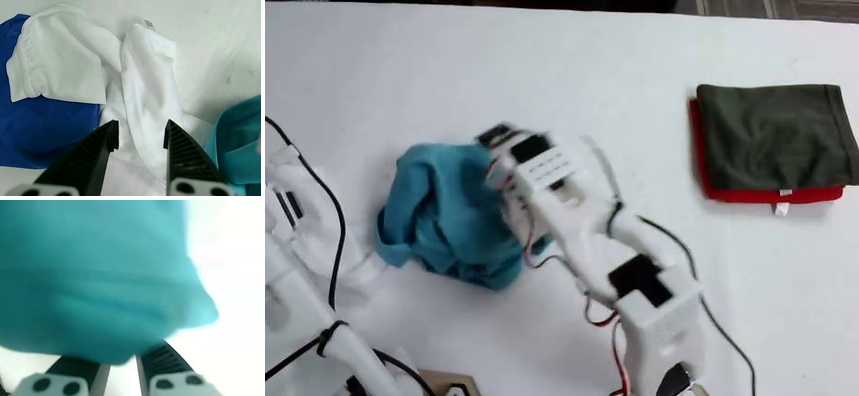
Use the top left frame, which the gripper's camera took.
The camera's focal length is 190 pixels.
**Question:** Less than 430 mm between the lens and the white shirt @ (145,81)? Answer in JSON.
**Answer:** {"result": true}

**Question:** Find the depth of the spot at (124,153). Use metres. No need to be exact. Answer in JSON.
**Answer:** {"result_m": 0.23}

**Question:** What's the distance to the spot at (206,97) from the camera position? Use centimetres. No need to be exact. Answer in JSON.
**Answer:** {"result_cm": 24}

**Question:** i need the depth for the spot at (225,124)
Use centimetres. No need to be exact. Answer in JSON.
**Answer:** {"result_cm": 23}

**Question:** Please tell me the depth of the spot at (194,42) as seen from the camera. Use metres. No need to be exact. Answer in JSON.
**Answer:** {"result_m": 0.25}

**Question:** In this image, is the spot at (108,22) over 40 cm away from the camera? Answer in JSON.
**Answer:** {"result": false}

